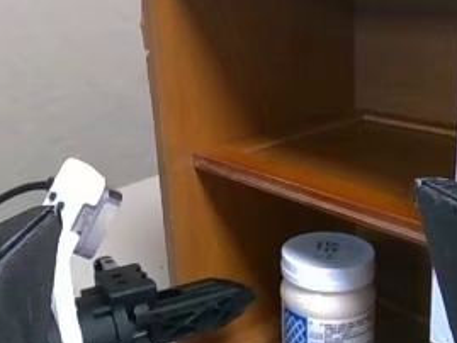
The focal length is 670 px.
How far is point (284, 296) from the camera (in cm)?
40.0
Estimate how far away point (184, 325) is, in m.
0.376
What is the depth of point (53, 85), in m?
0.855
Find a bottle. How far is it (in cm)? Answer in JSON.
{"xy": [327, 267], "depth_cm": 37.9}
